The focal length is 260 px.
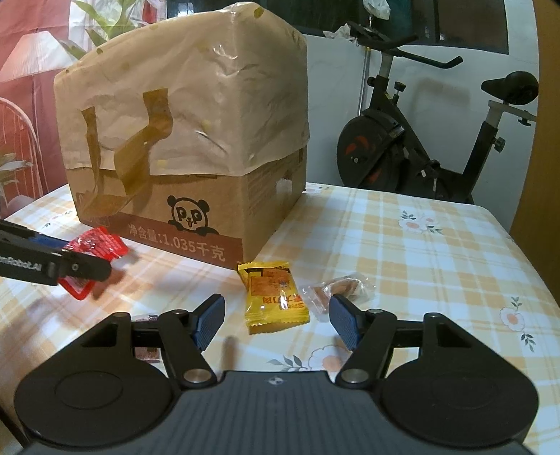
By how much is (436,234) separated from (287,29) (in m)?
0.278

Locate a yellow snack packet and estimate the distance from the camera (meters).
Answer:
(275, 296), 0.188 meters

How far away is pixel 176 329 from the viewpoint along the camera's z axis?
7.8 cm

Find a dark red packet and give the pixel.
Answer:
(146,351)

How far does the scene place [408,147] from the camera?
3.430ft

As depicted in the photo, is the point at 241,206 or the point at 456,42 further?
the point at 456,42

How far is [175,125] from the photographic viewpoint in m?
0.182

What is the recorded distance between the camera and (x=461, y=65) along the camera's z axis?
2.810 feet

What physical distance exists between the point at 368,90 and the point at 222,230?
1.597m

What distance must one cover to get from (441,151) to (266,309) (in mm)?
1314

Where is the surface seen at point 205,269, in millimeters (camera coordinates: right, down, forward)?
(-68, 38, 235)

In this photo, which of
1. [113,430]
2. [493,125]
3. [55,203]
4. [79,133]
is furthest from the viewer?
[493,125]

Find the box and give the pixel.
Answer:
(193, 140)

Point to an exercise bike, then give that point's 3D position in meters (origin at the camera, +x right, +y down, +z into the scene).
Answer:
(403, 130), at (0.546, -0.430, 1.038)

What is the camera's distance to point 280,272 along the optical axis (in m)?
0.212

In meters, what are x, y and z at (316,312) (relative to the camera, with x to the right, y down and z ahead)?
(0.027, 0.062, 0.187)

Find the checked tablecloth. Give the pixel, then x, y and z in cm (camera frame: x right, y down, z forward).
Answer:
(423,247), at (15.5, 2.1, 26.0)

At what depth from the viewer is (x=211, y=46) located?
14.5cm

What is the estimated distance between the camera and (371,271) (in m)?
0.228

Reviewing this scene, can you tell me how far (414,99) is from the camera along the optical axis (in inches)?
46.46

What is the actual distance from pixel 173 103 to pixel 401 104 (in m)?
1.445

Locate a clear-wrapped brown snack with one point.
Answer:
(336, 289)

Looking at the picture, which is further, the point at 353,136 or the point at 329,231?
the point at 353,136
